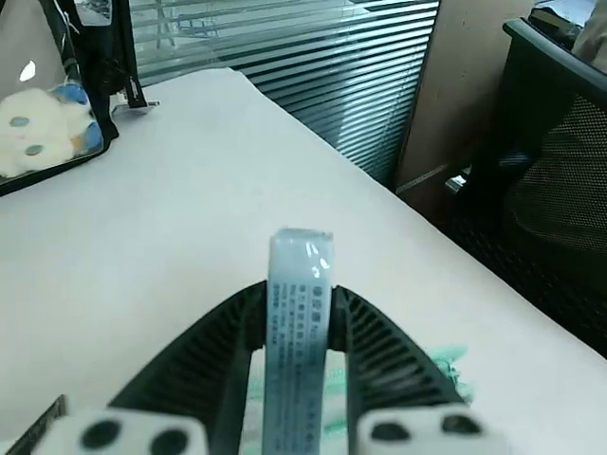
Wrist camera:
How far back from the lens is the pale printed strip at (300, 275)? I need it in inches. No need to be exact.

About 5 in from the camera.

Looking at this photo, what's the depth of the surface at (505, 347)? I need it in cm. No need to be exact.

Its depth is about 42 cm.

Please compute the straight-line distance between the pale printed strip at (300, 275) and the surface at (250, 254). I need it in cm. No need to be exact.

31 cm

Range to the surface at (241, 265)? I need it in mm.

Estimated at 423 mm.

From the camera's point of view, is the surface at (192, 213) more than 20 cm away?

Yes

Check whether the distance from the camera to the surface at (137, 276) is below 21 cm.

No

